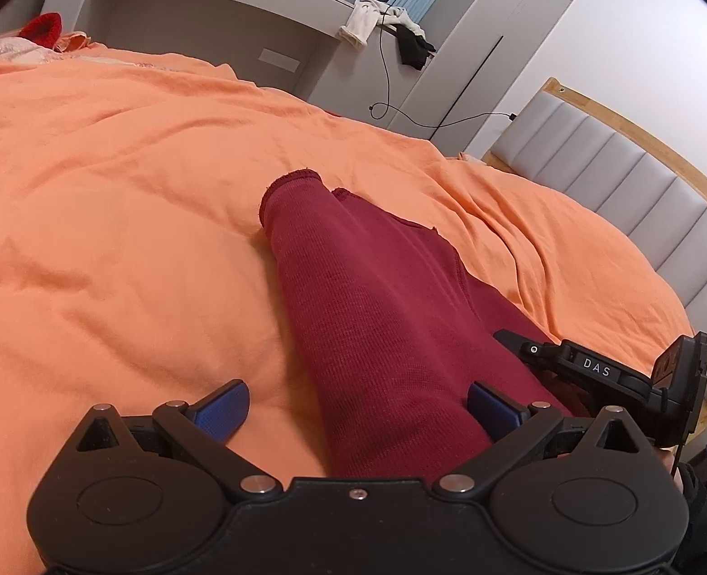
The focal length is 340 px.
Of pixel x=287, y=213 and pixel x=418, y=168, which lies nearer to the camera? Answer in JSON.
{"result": "pixel x=287, y=213"}

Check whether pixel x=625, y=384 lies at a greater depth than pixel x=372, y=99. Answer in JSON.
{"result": false}

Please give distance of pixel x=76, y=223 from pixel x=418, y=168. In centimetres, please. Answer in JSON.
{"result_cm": 52.1}

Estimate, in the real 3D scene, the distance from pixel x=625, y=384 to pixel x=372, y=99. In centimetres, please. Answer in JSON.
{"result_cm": 175.2}

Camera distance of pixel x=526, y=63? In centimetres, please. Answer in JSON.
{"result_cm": 153.6}

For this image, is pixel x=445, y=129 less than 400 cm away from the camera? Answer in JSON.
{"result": true}

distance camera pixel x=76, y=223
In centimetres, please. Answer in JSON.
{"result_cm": 13.7}

